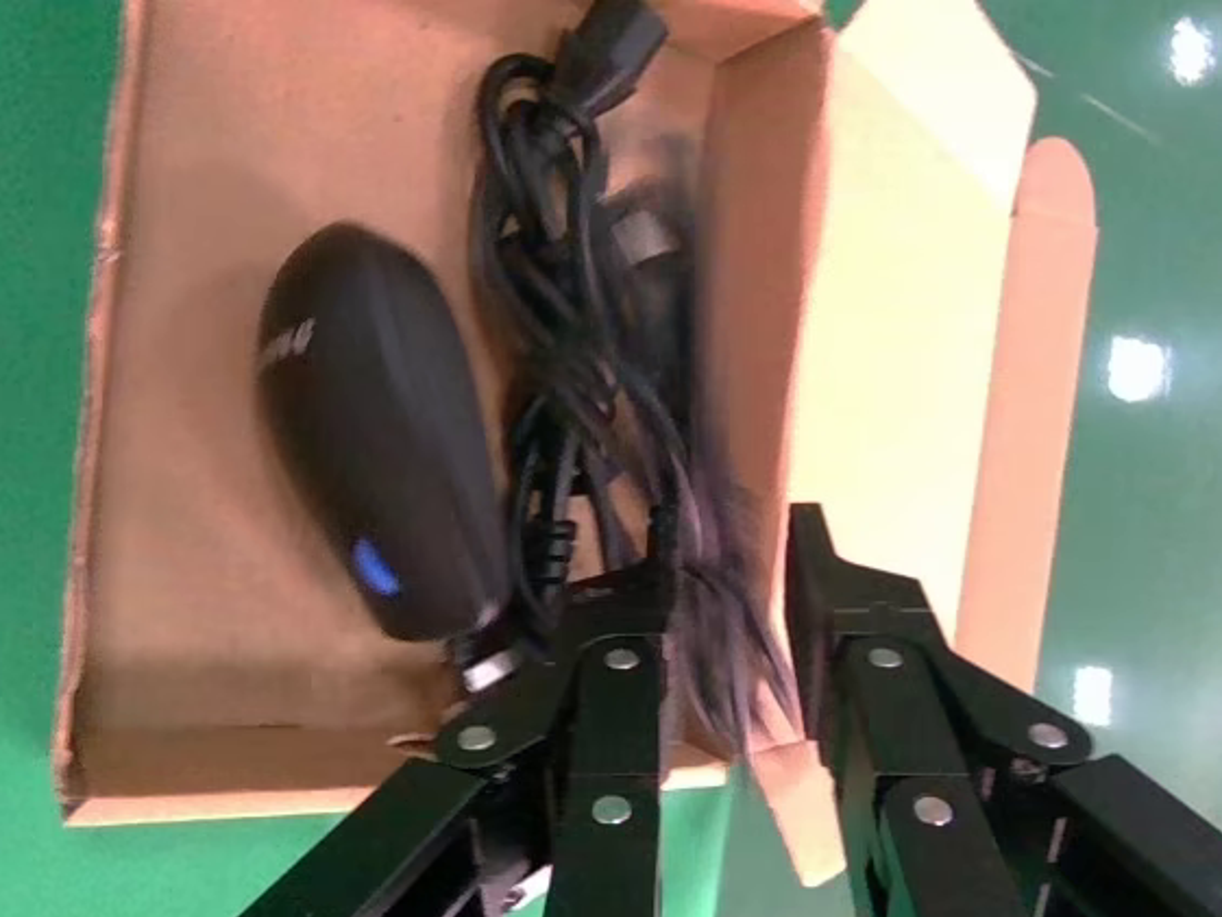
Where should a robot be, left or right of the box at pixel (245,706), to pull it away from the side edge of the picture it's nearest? right
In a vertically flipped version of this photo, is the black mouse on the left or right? left
